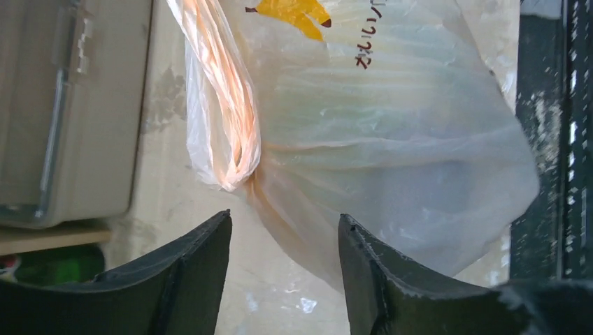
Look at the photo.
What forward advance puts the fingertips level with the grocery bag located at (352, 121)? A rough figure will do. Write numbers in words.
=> five centimetres
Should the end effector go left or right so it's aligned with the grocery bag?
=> right
